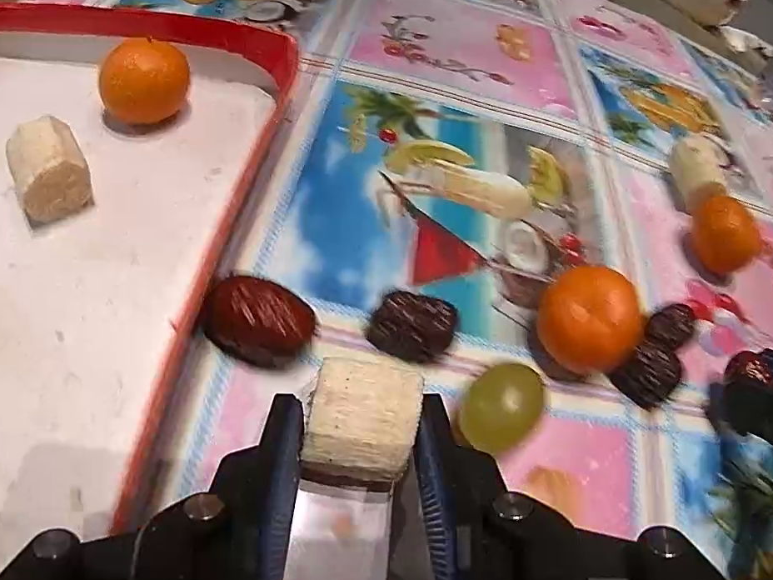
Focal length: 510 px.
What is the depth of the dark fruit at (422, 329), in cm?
14.6
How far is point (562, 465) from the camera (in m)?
0.137
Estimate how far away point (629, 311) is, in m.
0.141
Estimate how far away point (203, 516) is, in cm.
7.1
